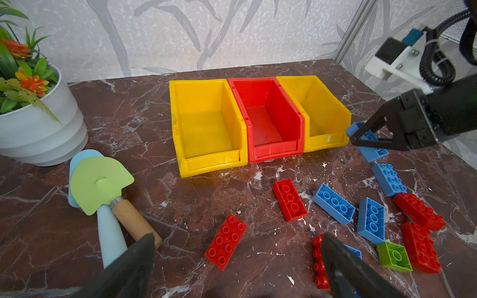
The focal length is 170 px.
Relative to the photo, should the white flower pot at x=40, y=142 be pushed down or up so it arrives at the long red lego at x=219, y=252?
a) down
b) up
a
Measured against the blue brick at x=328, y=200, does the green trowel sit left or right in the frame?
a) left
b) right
a
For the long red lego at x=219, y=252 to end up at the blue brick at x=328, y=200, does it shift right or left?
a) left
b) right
b
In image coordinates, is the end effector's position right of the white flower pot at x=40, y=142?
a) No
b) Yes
b
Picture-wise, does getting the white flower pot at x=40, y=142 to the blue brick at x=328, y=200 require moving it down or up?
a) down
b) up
a
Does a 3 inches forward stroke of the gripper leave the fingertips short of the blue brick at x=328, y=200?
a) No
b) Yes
b
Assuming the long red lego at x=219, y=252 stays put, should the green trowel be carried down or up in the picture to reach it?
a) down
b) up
a
